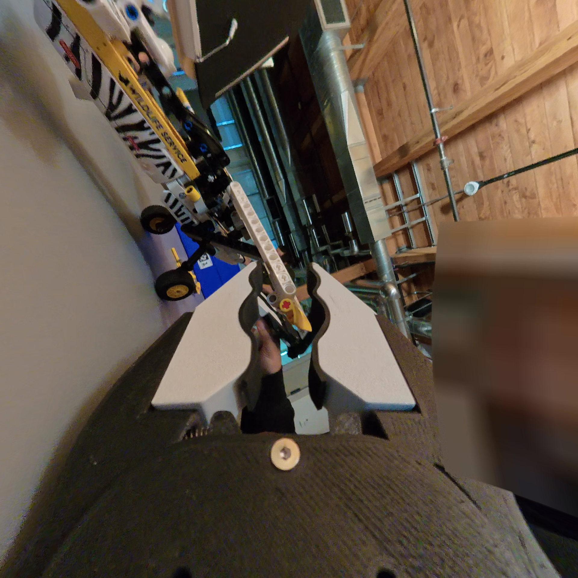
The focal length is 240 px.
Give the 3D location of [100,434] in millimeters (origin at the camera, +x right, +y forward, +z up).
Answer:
(-44, 57, -34)

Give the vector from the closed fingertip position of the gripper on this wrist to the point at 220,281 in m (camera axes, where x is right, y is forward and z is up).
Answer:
(-0.164, 0.426, 0.004)

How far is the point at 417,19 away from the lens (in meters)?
2.436

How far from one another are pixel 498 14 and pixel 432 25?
64.2cm

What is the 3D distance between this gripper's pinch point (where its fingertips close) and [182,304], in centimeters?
18.9

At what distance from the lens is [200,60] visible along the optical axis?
0.368 metres

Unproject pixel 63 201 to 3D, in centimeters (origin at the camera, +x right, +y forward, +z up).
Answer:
(-10.5, 11.3, 4.1)

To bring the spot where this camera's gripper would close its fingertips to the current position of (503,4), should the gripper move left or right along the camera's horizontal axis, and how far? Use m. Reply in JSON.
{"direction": "right", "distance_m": 1.646}

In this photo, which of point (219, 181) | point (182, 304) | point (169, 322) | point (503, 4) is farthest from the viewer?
point (503, 4)

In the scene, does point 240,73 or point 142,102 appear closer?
point 142,102

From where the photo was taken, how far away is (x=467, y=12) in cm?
207.1

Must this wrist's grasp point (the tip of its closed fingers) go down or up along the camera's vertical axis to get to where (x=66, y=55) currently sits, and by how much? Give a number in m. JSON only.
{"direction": "up", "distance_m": 0.094}

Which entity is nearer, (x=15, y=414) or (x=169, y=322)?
(x=15, y=414)

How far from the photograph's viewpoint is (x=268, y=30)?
0.456 metres

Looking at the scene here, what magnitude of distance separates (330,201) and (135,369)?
4.780 meters

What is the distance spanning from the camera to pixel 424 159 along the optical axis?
2904 millimetres

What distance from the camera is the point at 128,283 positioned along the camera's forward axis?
152 mm

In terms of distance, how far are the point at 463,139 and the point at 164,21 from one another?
5.783 m

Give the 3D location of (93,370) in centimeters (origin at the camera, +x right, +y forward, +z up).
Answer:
(-7.1, 8.8, -3.0)

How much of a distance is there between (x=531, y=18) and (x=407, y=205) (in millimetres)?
1794

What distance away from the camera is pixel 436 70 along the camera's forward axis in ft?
8.010

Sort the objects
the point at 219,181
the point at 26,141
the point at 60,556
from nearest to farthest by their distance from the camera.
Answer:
1. the point at 60,556
2. the point at 26,141
3. the point at 219,181

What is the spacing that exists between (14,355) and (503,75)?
9.077 feet

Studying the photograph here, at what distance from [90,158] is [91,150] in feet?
0.053

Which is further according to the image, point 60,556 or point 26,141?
point 26,141

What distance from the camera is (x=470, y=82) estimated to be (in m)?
2.223

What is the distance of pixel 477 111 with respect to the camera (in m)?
1.953
